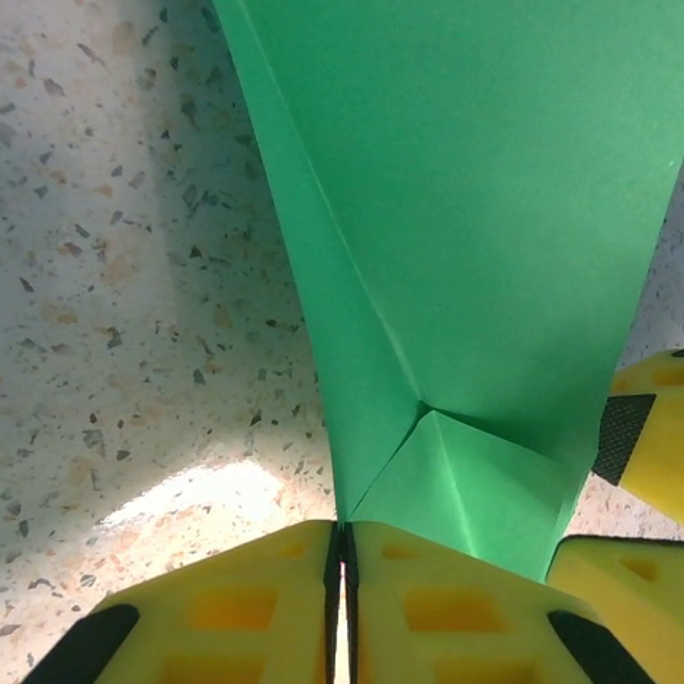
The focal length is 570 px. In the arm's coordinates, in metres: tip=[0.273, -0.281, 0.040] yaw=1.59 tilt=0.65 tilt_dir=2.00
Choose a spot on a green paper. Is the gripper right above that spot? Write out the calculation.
Green paper: pixel (472, 151)
Where the gripper would land: (261, 477)
Offset right in the picture ~ 0.029 m
Offset up in the picture ~ 0.064 m
Picture right, in the arm's axes = (cos(yaw), sin(yaw)) = (cos(1.59), sin(1.59)) = (-0.019, 1.000)
Picture up, in the arm's axes = (-sin(yaw), cos(yaw)) = (-1.000, -0.019)
Move = offset right * picture right + offset up * picture up = 0.029 * (-0.019, 1.000) + 0.064 * (-1.000, -0.019) = (-0.065, 0.028) m
Goal = tip + move = (0.273, -0.281) + (-0.065, 0.028) = (0.208, -0.253) m
Length of the move = sqrt((-0.065)**2 + 0.028**2) = 0.071 m
Lined up (within 0.02 m)? 0.071 >= 0.02, so no
